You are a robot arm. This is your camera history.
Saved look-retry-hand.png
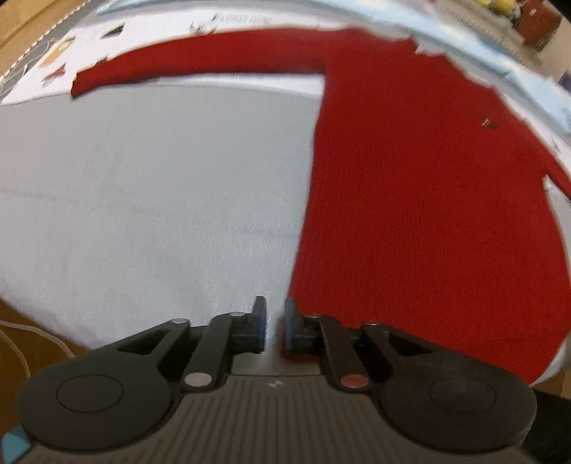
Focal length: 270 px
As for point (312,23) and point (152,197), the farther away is point (312,23).
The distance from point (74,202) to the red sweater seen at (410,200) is 38.9 centimeters.
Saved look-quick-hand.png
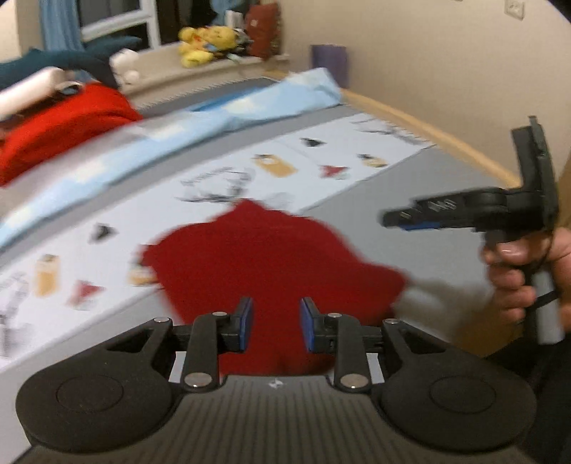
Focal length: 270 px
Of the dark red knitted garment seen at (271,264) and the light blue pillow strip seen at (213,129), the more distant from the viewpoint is the light blue pillow strip.
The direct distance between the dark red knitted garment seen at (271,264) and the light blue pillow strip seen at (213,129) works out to 56.2 centimeters.
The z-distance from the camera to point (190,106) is 99.7 centimeters.
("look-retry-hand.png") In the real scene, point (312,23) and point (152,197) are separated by 49.0 centimeters, point to point.
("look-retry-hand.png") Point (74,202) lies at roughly 23.9 centimeters from the camera.
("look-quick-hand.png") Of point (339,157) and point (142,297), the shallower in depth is point (142,297).
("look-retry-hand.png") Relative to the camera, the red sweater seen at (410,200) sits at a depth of 27.3 centimeters.
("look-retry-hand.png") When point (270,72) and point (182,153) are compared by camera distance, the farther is point (270,72).
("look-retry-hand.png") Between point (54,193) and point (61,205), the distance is 2.8 centimeters.
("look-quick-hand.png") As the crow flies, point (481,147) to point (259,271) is 112.9 centimeters.
